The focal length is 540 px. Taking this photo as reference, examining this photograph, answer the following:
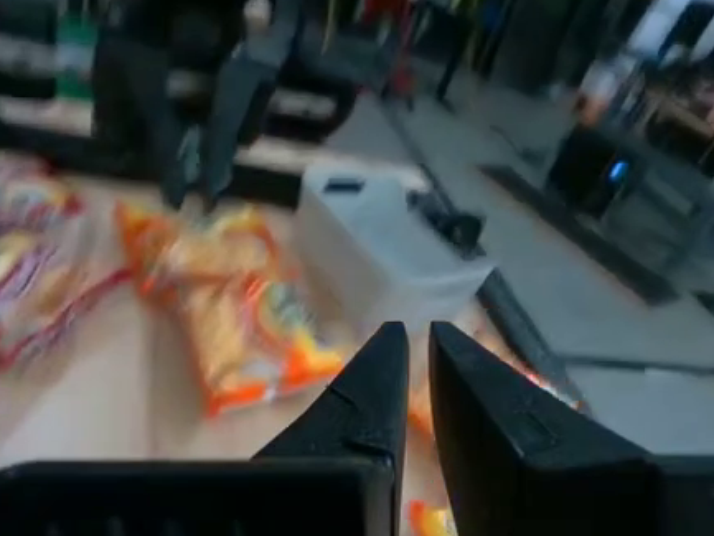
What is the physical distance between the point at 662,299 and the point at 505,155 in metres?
1.694

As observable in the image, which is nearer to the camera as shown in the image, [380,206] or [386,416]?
[386,416]

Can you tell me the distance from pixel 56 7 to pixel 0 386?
0.798ft

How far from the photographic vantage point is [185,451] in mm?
361

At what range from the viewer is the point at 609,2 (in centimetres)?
483.3

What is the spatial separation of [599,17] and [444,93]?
168.2 centimetres

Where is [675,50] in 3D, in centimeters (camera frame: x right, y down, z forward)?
(236.9, -161.9, 385.1)

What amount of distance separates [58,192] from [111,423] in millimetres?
236

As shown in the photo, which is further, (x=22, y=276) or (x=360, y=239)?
(x=360, y=239)

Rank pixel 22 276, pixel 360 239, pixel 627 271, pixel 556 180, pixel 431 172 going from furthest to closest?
1. pixel 556 180
2. pixel 431 172
3. pixel 627 271
4. pixel 360 239
5. pixel 22 276

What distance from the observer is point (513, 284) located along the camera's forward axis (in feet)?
8.207

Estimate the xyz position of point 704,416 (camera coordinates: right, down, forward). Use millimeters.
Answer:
(1408, 601, 2113)

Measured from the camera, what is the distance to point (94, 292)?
410mm

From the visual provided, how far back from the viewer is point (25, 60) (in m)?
0.249

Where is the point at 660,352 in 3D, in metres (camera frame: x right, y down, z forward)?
(1.400, 0.388, 2.420)

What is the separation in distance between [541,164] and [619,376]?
240.5 cm

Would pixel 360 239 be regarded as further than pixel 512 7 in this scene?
No

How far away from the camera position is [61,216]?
0.478 metres

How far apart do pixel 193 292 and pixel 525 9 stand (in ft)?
17.527

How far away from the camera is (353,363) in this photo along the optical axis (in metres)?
0.085

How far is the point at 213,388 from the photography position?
0.379m

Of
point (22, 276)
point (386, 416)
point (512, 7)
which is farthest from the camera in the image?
point (512, 7)

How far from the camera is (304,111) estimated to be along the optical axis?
0.312 m
